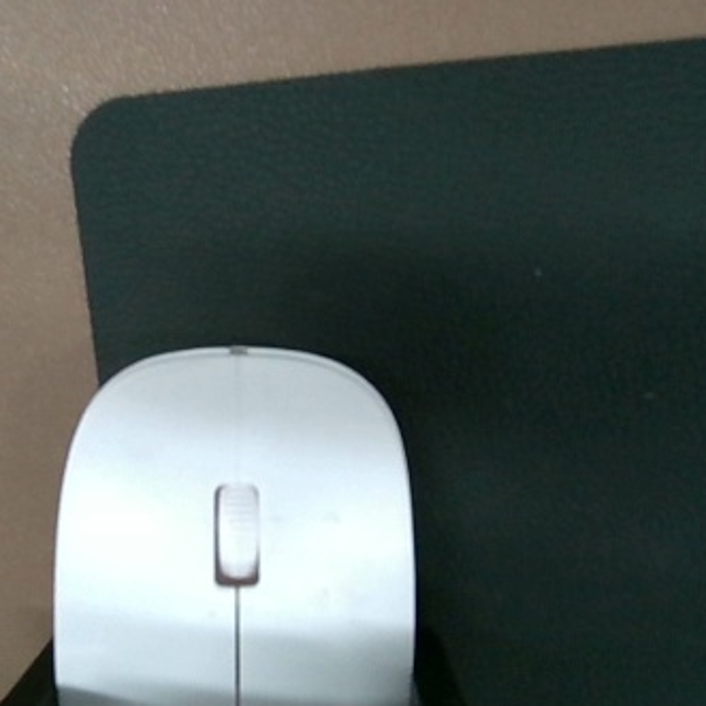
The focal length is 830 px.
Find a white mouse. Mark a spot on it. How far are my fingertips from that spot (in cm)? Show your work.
Where the fingertips would meet: pixel (245, 697), depth ≈ 16.4 cm
White mouse: pixel (235, 587), depth ≈ 12.7 cm
Ahead = object depth − fingertip depth = 12.7 − 16.4 = -3.7 cm
Right of the fingertips ≈ 0.1 cm
Down from the fingertips ≈ -3.1 cm
Distance = √(ahead² + right² + down²) = √((-3.7)² + 0.1² + (-3.1)²) = 4.8 cm
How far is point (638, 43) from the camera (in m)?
0.13
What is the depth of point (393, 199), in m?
0.14
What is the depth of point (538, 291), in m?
0.14
